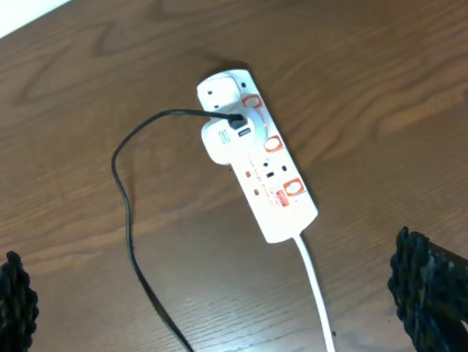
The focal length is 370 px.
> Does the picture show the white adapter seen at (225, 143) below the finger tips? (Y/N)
N.
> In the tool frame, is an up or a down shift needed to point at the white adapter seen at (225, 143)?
Down.
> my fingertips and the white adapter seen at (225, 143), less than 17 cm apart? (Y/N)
N.
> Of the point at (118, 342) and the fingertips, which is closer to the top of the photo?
The fingertips.
